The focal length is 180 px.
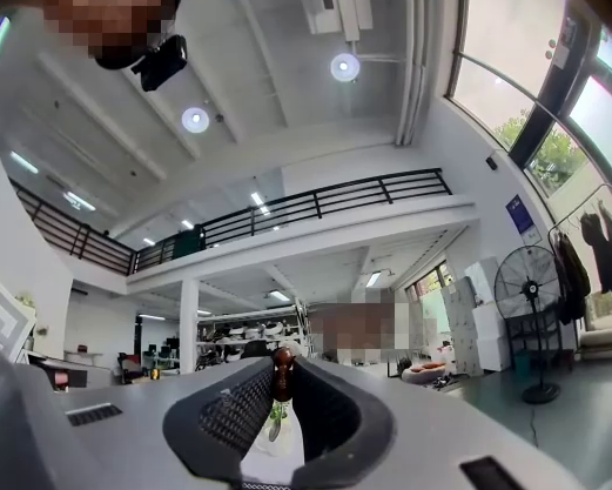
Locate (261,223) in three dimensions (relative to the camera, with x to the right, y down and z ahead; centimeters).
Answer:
(-104.6, -51.5, 412.6)

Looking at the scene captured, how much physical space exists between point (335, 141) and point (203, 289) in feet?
19.044

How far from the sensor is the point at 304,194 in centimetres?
416.5

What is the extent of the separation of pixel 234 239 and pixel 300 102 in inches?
183.74

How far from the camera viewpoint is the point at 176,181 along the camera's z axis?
555.2cm

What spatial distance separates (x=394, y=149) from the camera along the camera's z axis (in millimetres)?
4741

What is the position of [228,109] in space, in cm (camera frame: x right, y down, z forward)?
(-227.8, -434.1, 465.6)

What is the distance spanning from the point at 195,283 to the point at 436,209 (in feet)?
17.824

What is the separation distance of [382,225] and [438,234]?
2.338m

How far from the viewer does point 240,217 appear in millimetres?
4645

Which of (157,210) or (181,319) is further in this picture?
(157,210)

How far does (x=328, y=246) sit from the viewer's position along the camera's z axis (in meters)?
3.259

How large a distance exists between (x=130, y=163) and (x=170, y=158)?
1.642m

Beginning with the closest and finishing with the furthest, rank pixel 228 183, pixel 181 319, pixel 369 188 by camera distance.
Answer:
1. pixel 181 319
2. pixel 369 188
3. pixel 228 183

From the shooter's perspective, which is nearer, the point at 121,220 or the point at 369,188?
the point at 369,188

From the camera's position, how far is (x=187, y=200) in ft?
17.118

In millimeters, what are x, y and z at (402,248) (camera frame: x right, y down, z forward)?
(2669, 53, 4715)

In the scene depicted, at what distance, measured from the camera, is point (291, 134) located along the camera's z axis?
537.0cm

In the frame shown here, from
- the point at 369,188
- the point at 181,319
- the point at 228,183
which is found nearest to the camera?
the point at 181,319

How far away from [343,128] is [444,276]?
5651 millimetres

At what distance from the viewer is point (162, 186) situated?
5.668 metres

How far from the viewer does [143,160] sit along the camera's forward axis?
472.5 cm

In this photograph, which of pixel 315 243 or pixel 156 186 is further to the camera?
pixel 156 186
